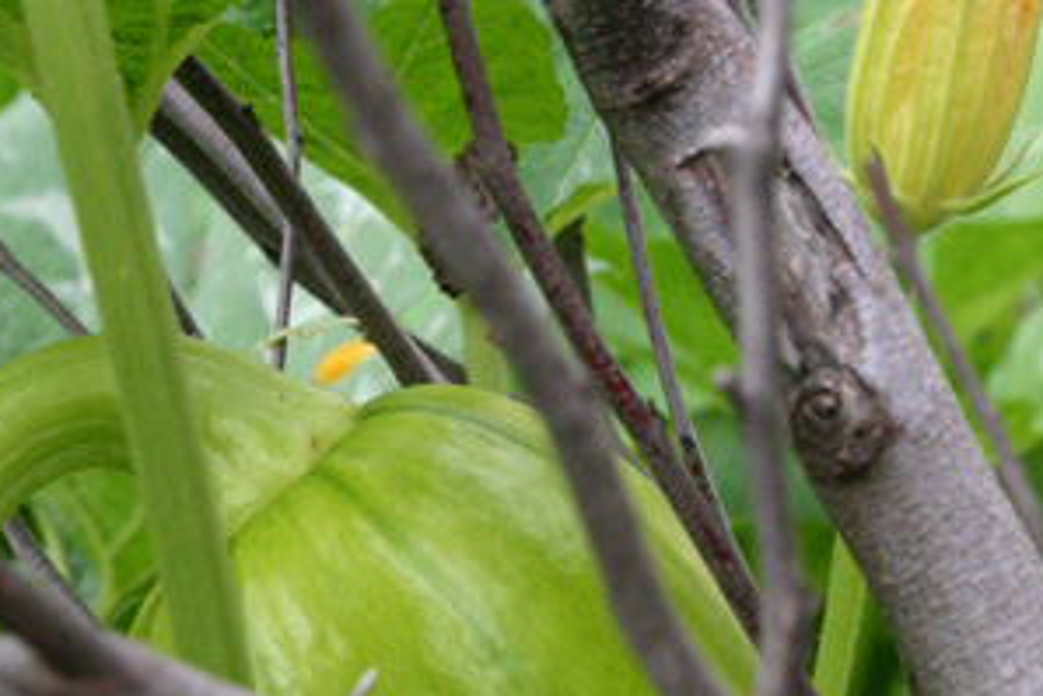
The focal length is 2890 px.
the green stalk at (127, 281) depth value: 46cm
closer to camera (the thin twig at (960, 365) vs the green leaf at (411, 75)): the thin twig
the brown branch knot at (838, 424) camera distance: 53cm
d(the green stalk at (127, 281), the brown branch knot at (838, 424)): 14cm
